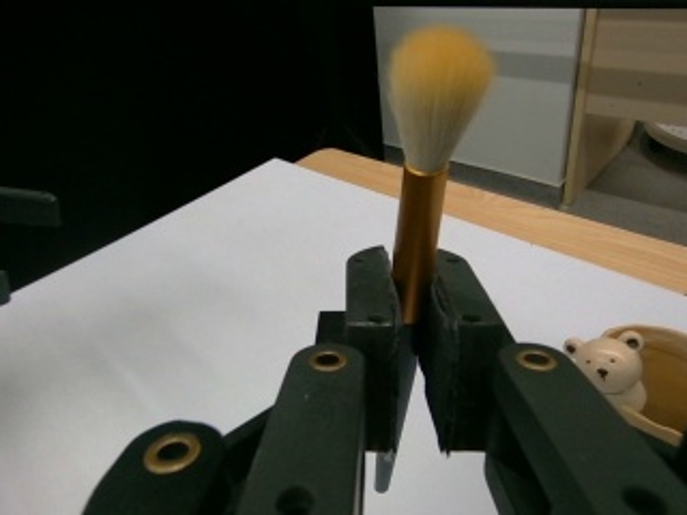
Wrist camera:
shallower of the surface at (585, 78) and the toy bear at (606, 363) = toy bear at (606, 363)
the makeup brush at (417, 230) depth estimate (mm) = 87
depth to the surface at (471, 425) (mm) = 80
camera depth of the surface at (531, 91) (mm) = 1392
